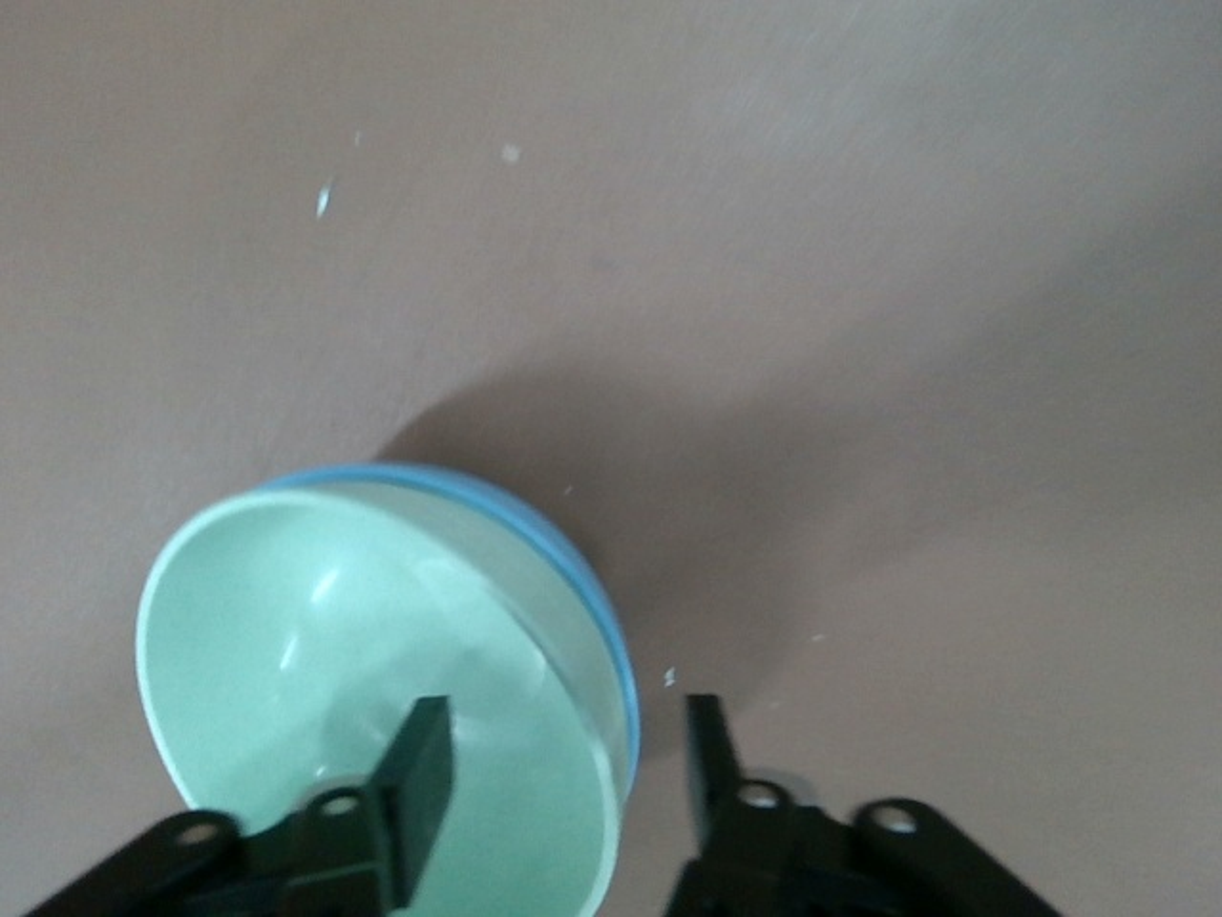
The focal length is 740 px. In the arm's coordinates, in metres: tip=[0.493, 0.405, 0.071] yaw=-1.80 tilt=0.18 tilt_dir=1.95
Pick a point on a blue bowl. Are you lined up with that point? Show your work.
Blue bowl: at (577, 562)
Going straight down, the gripper lands at: (608, 614)
Gap right in the picture ~ -0.004 m
Gap up in the picture ~ 0.026 m
Picture right, in the arm's axes = (cos(yaw), sin(yaw)) = (cos(-1.80), sin(-1.80)) = (-0.227, -0.974)
Picture up, in the arm's axes = (-sin(yaw), cos(yaw)) = (0.974, -0.227)
Move = gap right * picture right + gap up * picture up = -0.004 * (-0.227, -0.974) + 0.026 * (0.974, -0.227) = (0.026, -0.002) m
New position = tip + move = (0.493, 0.405) + (0.026, -0.002) = (0.519, 0.403) m
Length of the move = sqrt(0.026**2 + (-0.002)**2) = 0.026 m
Lined up (within 0.02 m)? 0.026 >= 0.02, so no
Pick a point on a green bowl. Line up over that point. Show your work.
Green bowl: at (363, 669)
Going straight down, the gripper lands at: (608, 614)
Gap right in the picture ~ -0.072 m
Gap up in the picture ~ -0.014 m
Picture right, in the arm's axes = (cos(yaw), sin(yaw)) = (cos(-1.80), sin(-1.80)) = (-0.227, -0.974)
Picture up, in the arm's axes = (-sin(yaw), cos(yaw)) = (0.974, -0.227)
Move = gap right * picture right + gap up * picture up = -0.072 * (-0.227, -0.974) + (-0.014) * (0.974, -0.227) = (0.003, 0.073) m
New position = tip + move = (0.493, 0.405) + (0.003, 0.073) = (0.496, 0.478) m
Length of the move = sqrt(0.003**2 + 0.073**2) = 0.073 m
Lined up already (within 0.02 m)? 0.073 >= 0.02, so no
